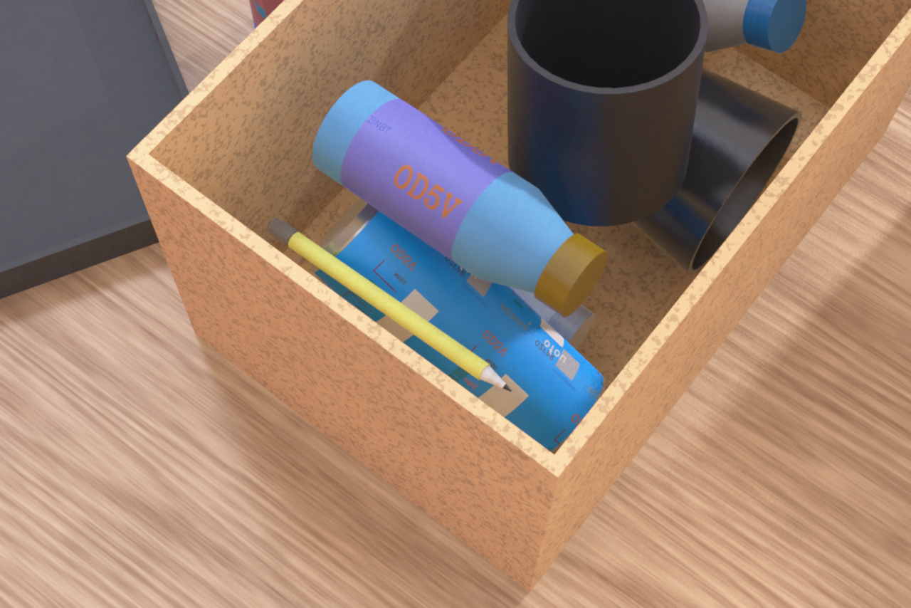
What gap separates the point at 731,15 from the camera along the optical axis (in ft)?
2.112

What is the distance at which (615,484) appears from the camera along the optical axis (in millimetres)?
674

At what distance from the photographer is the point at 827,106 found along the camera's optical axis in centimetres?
75.4

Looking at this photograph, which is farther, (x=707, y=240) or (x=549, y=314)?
(x=707, y=240)

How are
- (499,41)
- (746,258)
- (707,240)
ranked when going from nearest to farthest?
(746,258) < (707,240) < (499,41)

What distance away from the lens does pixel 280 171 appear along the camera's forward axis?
25.82 inches

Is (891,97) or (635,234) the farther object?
(635,234)

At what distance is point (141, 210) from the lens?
72.5 centimetres

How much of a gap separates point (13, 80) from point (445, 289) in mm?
288

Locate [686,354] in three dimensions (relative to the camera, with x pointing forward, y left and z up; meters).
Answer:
(0.600, -0.094, -0.020)

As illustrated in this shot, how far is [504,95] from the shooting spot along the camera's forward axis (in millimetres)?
755

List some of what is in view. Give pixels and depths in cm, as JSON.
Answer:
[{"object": "bottle", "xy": [455, 198], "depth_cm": 55.9}]

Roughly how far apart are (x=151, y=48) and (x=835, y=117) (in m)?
0.371

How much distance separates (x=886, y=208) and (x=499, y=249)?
26.8 centimetres

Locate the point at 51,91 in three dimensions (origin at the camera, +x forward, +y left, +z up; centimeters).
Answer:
(75.3, 20.7, 10.9)

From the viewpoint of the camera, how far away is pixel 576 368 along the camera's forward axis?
0.630 m

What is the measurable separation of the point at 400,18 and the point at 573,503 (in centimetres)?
23.4

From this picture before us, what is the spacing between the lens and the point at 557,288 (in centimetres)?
55.2
